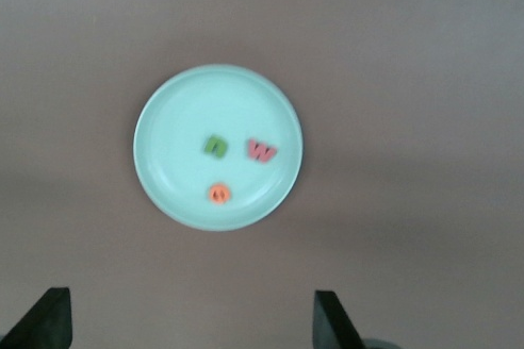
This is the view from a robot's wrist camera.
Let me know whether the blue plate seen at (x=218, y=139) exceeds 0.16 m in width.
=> Yep
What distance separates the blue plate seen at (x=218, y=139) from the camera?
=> Approximately 0.50 m
